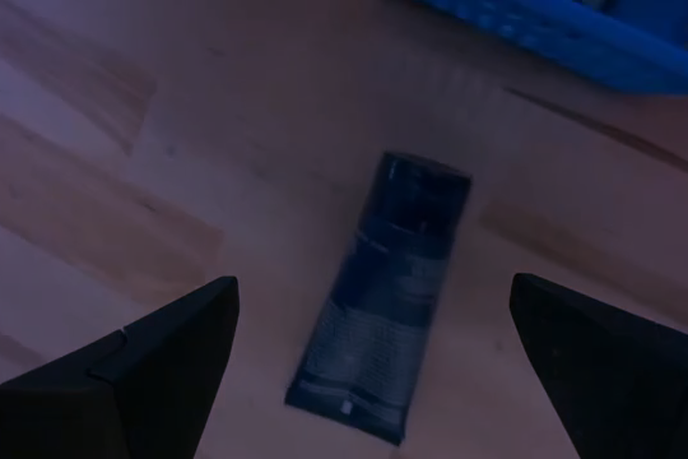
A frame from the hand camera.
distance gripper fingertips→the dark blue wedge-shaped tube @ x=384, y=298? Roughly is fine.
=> 21 mm
